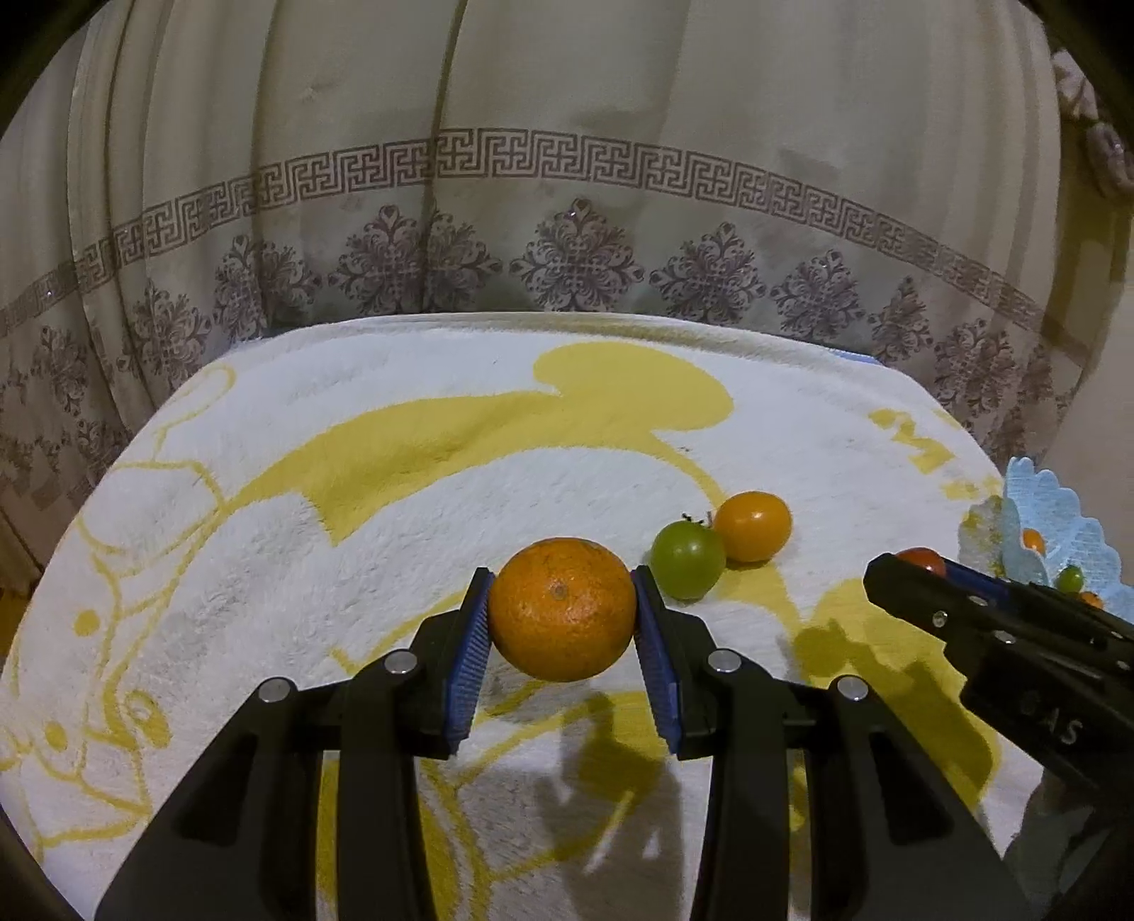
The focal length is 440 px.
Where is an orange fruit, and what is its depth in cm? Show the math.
Location: (560, 602)
Edges: (488, 609), (636, 609)
Size in pixels = 636 - 488 = 148 px
Actual size ≈ 3.6 cm
Distance = focal length * actual size / size in pixels = 440 * 3.6 / 148 = 10.7 cm
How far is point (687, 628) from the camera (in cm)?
8.8
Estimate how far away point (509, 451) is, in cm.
25.1
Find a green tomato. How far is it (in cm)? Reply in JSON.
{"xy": [687, 555], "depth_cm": 17.8}
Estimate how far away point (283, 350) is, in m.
0.315
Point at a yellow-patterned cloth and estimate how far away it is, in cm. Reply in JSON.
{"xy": [320, 494], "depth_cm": 20.4}
